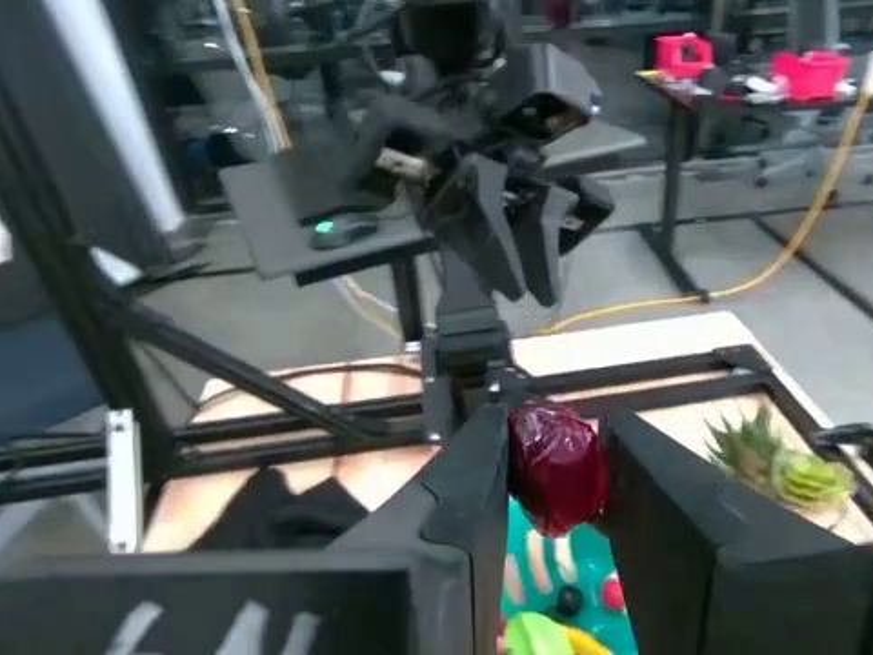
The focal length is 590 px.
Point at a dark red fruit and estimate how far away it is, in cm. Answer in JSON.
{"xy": [559, 475], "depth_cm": 9.2}
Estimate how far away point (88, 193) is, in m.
2.636
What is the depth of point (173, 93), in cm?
336.3
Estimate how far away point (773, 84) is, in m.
2.319
